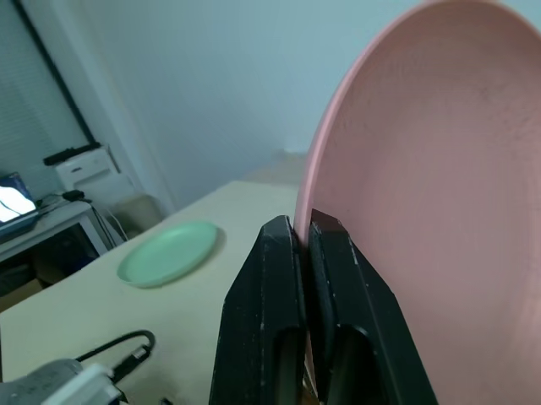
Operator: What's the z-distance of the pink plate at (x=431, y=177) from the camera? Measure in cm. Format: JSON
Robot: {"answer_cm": 13.3}
